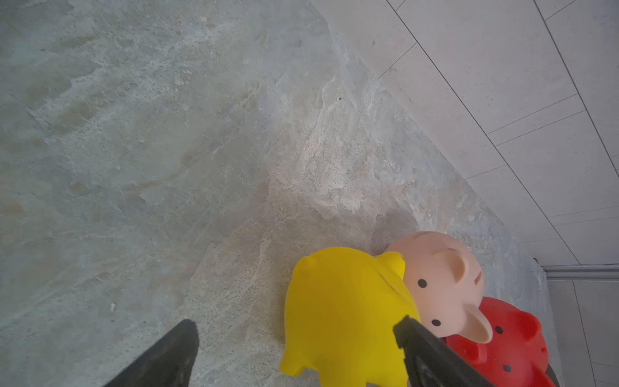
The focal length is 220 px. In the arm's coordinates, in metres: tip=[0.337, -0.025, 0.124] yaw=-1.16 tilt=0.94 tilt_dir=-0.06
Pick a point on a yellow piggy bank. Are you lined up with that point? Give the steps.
Yellow piggy bank: pixel (349, 299)
Where the gripper would land if lowered straight down: (232, 305)
Error right in the image ≈ 0.058 m
Error up in the image ≈ 0.006 m
Image right, in the arm's axes = (cos(yaw), sin(yaw)) = (cos(-1.16), sin(-1.16)) = (0.399, -0.917)
Image up, in the arm's axes = (-sin(yaw), cos(yaw)) = (0.917, 0.399)
Move = error right * image right + error up * image up = 0.058 * (0.399, -0.917) + 0.006 * (0.917, 0.399) = (0.029, -0.051) m
New position = tip + move = (0.337, -0.025) + (0.029, -0.051) = (0.366, -0.076) m
Distance to move = sqrt(0.029^2 + (-0.051)^2) = 0.059 m
Lined up (within 0.02 m)? 0.059 >= 0.02, so no
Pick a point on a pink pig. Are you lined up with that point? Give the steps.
Pink pig: pixel (443, 276)
Where the gripper would land if lowered straight down: (232, 305)
Error right in the image ≈ 0.170 m
Error up in the image ≈ 0.022 m
Image right, in the arm's axes = (cos(yaw), sin(yaw)) = (cos(-1.16), sin(-1.16)) = (0.399, -0.917)
Image up, in the arm's axes = (-sin(yaw), cos(yaw)) = (0.917, 0.399)
Move = error right * image right + error up * image up = 0.170 * (0.399, -0.917) + 0.022 * (0.917, 0.399) = (0.088, -0.147) m
New position = tip + move = (0.337, -0.025) + (0.088, -0.147) = (0.425, -0.172) m
Distance to move = sqrt(0.088^2 + (-0.147)^2) = 0.171 m
Lined up (within 0.02 m)? 0.171 >= 0.02, so no
